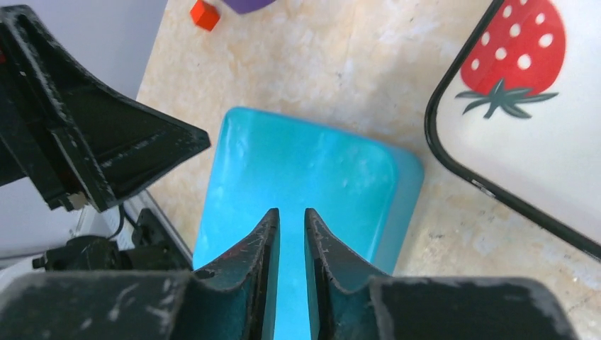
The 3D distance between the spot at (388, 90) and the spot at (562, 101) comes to 12 cm.
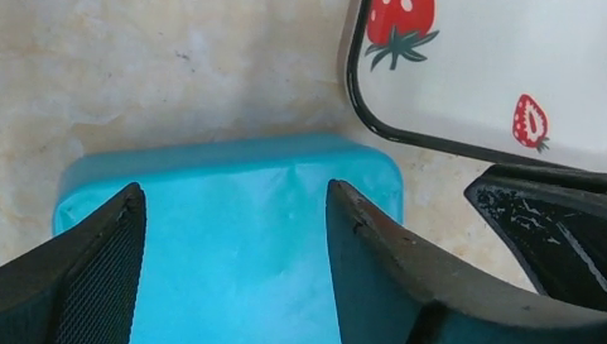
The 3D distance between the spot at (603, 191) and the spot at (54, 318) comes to 20 cm.
